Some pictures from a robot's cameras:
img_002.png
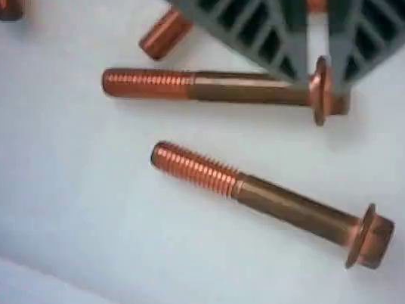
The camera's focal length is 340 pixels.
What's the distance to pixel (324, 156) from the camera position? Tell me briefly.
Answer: I'd say 22.1cm.
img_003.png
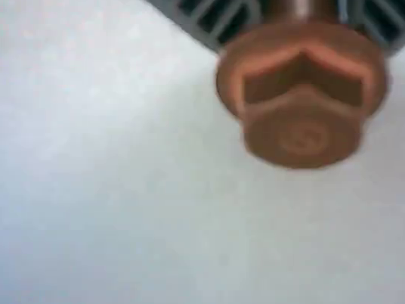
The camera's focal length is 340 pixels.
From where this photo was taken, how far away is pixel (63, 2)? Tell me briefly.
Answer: I'd say 9.8cm.
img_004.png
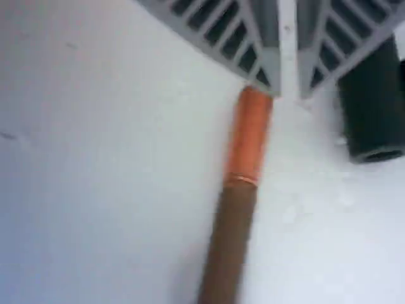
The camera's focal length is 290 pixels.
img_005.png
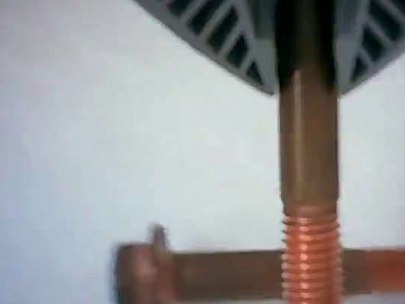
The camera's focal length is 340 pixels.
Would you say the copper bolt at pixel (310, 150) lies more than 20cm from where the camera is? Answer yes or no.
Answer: no
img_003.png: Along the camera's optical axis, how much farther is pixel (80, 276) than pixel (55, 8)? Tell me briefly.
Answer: Roughly 7.3cm farther from the camera.
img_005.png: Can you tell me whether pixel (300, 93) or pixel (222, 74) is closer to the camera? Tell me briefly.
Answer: Pixel (300, 93) is closer to the camera.
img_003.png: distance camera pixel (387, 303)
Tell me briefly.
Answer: 14.9cm from the camera.
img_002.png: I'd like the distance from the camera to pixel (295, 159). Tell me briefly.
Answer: I'd estimate 22.1cm.
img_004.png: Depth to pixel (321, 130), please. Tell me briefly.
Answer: Around 14.4cm.
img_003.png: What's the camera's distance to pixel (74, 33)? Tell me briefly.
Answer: Around 10.2cm.
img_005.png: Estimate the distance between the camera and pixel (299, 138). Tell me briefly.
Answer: The depth is 9.1cm.
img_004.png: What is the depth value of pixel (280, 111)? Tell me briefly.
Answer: The depth is 14.6cm.
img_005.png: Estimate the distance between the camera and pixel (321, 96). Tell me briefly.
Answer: Somewhere near 8.9cm.
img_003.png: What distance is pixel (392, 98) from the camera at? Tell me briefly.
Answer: I'd say 9.8cm.
